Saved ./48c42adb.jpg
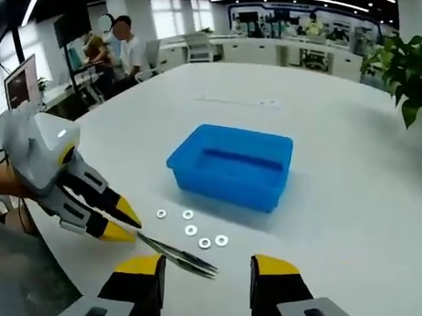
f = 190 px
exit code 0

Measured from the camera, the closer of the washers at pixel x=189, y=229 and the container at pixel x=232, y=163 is the washers.
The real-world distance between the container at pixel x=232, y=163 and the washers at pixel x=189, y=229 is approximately 146 mm.
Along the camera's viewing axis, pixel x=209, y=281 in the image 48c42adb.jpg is 189 mm out.
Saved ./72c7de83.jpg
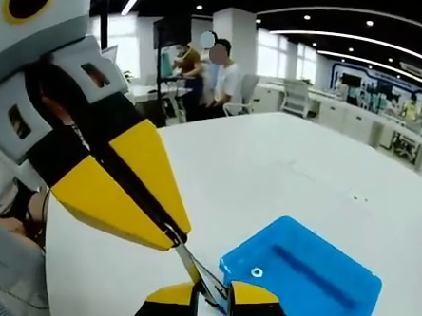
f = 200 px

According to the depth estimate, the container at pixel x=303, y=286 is 198 mm from the camera.
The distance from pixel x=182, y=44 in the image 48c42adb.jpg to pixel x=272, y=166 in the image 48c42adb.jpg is 3162 mm.
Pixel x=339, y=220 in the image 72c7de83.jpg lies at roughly 312 mm from the camera.
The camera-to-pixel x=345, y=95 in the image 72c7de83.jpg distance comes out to 3755 mm.
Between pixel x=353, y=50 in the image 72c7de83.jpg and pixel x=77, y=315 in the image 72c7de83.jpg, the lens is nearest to pixel x=77, y=315 in the image 72c7de83.jpg.
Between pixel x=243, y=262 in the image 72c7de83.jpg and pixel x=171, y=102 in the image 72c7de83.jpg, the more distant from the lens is pixel x=171, y=102 in the image 72c7de83.jpg.
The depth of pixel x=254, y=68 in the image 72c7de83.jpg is 3895 mm.
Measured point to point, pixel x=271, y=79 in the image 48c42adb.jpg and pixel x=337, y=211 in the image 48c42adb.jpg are 636 mm apart.
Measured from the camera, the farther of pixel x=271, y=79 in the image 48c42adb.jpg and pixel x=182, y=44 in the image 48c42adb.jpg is pixel x=182, y=44 in the image 48c42adb.jpg.
